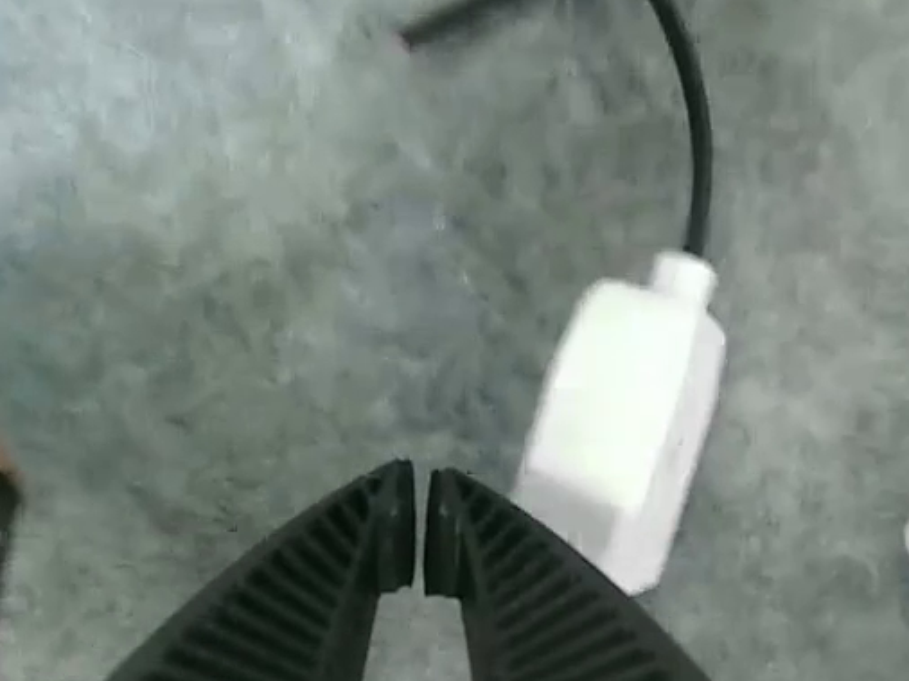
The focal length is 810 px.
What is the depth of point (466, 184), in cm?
15.2
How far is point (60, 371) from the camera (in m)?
0.15
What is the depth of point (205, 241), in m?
0.15
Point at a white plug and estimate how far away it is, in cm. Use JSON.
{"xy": [629, 396], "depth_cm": 13.3}
